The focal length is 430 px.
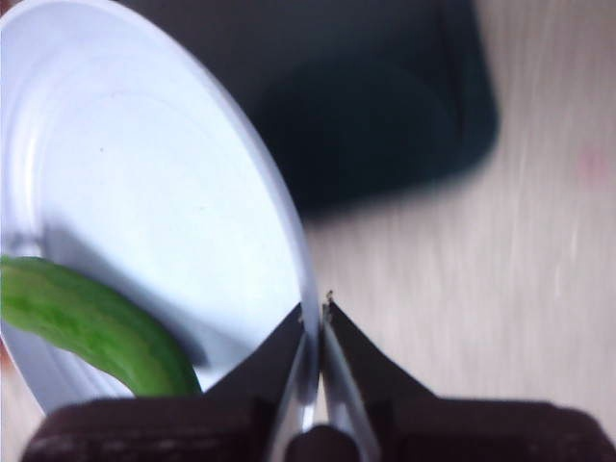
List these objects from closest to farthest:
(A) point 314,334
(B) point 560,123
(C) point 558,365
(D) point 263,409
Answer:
(D) point 263,409
(A) point 314,334
(B) point 560,123
(C) point 558,365

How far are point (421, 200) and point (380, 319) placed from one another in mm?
66

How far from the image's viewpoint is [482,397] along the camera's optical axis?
8.18 inches

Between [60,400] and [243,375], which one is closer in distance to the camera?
[243,375]

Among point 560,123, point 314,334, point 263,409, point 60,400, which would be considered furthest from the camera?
point 60,400

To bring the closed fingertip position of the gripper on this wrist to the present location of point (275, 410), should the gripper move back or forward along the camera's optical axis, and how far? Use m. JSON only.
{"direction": "back", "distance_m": 0.047}

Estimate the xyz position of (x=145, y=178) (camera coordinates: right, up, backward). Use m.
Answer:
(-0.065, 0.019, -0.165)

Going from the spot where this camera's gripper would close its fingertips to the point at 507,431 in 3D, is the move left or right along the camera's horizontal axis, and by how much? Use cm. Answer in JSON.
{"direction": "right", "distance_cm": 2.3}

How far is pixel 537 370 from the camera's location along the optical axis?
0.632 feet

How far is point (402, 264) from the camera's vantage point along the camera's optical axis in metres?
0.212

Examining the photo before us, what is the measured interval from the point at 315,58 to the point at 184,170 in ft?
0.297

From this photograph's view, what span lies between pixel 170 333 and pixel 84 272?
53 millimetres

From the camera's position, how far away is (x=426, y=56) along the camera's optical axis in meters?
0.182

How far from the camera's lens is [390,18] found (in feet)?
0.605

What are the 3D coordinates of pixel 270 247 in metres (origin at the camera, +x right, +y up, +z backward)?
(-0.015, -0.006, -0.143)

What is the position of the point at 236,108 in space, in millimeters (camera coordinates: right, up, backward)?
(-21, 32, -116)

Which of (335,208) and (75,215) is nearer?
(75,215)

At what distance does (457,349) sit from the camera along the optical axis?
20.9cm

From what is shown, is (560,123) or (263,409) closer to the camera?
(263,409)

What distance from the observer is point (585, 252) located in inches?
6.84

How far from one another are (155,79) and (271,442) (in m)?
0.121

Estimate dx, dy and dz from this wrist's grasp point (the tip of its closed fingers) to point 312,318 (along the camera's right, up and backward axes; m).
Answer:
(-0.002, 0.006, 0.009)

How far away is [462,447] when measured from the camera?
53 millimetres

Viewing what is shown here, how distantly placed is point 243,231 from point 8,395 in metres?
0.480

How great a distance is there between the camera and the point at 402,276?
0.214m

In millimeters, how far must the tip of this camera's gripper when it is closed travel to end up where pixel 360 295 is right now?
107

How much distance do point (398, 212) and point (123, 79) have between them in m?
0.128
